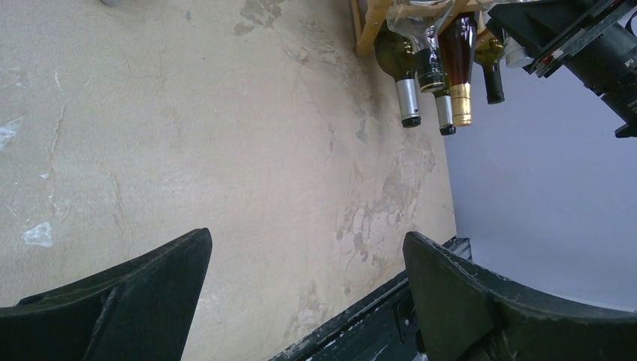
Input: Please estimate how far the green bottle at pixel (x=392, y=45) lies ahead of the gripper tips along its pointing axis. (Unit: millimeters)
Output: Approx. 373 millimeters.
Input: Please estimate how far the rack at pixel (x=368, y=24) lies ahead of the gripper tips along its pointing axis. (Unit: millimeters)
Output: Approx. 371 millimeters.
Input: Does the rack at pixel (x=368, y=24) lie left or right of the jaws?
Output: Confirmed: right.
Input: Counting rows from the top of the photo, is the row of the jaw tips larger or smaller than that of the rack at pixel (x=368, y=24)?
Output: The row number is larger for the jaw tips.
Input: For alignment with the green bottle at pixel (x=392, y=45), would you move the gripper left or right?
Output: I'd say right.
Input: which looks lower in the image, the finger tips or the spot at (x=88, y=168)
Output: The finger tips are lower in the image.
